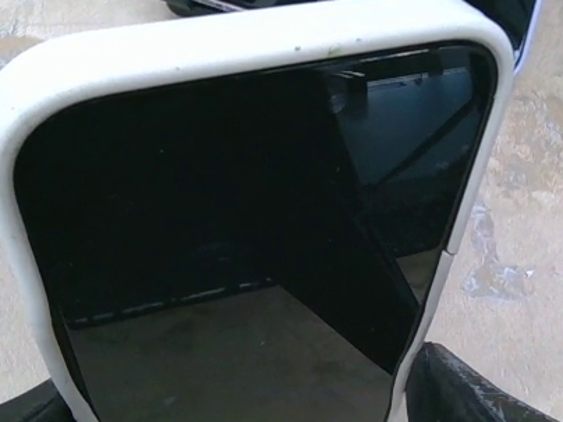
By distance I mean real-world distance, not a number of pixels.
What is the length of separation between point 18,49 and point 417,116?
0.790ft

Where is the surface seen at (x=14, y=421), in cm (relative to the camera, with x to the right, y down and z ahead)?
(-4.2, 3.4, 9.4)

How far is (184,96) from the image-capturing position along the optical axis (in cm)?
7.2

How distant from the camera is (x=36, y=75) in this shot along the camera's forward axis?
0.067m

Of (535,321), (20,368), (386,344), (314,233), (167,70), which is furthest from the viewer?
(535,321)

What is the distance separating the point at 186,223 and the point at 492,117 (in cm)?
4.9

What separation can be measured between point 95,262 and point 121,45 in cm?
2.9

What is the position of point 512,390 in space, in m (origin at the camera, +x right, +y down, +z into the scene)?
(0.097, 0.076, 0.243)

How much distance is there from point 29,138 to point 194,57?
0.067ft

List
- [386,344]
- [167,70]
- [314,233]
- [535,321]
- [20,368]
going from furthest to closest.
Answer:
[535,321] → [20,368] → [386,344] → [314,233] → [167,70]

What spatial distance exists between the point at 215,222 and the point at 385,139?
1.08 inches

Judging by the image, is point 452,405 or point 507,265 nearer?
point 452,405

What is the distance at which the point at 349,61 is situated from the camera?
0.254ft

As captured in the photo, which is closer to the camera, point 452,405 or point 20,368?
point 452,405

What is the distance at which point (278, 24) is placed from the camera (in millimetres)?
76

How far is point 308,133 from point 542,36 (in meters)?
0.312

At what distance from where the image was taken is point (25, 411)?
99 millimetres

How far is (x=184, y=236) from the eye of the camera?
8.5 cm

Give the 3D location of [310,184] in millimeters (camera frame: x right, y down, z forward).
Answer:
(4, -4, 88)

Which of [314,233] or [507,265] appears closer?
[314,233]

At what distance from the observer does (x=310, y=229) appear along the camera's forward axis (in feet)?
0.308

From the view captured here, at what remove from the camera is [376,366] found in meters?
0.128

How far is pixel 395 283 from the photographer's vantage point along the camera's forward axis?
0.363ft
